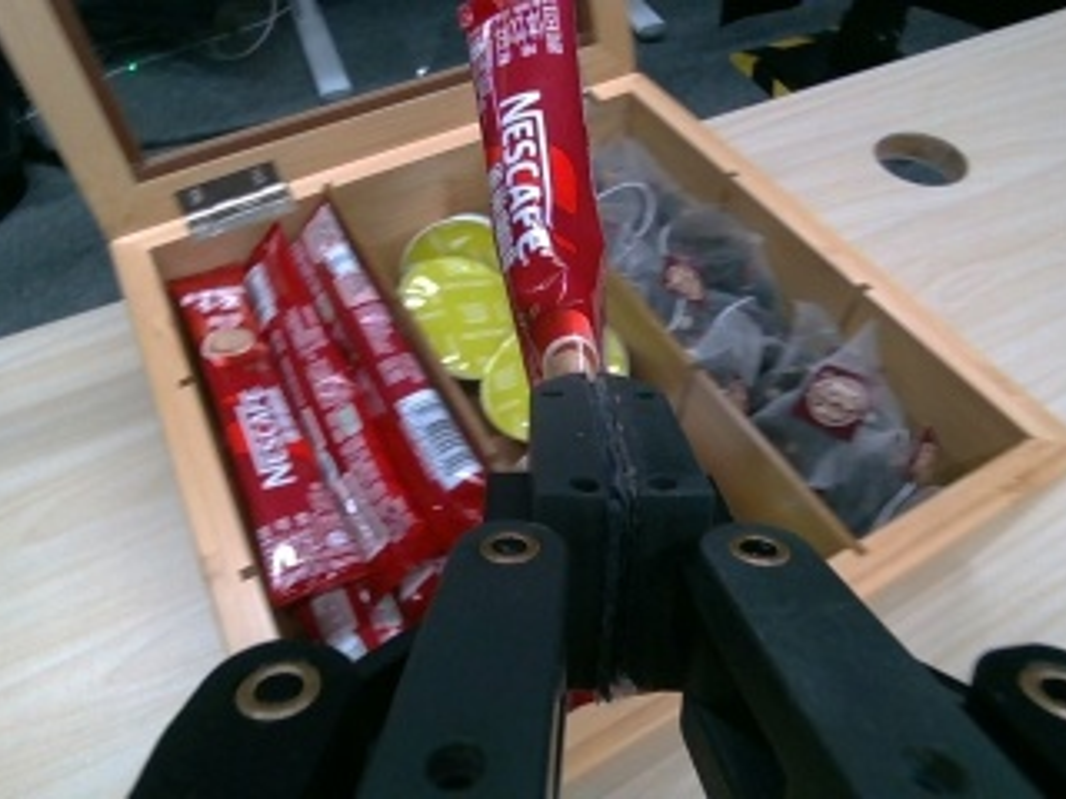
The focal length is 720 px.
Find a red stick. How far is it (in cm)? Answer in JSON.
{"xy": [537, 184], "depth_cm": 13.2}
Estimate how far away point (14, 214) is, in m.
1.344
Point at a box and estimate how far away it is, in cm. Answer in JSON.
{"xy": [991, 414], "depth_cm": 21.1}
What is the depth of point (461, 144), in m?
0.292
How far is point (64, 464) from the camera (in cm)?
28.8
